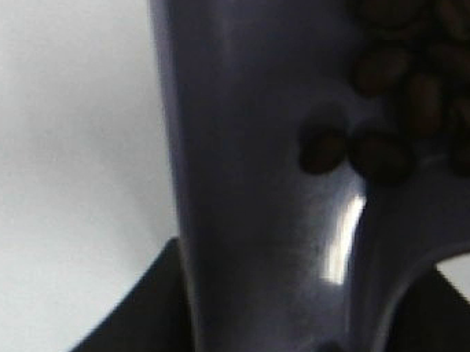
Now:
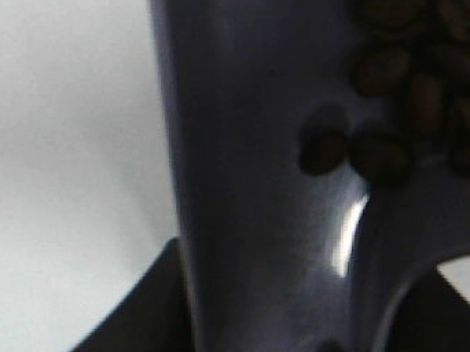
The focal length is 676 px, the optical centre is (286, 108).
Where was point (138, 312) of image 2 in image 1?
on the gripper
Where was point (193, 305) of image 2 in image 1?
on the gripper
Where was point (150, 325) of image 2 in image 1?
on the gripper
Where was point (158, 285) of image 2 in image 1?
on the gripper
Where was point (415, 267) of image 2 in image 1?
on the gripper
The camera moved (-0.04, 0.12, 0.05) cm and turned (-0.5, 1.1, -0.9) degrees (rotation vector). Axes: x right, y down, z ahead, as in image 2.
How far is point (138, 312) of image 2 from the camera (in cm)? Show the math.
Match in image 1: it moves with the camera, so can't triangulate
Estimated depth ≈ 9.1 cm
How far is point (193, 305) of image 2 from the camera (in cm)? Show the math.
Match in image 1: it moves with the camera, so can't triangulate
Estimated depth ≈ 10.5 cm
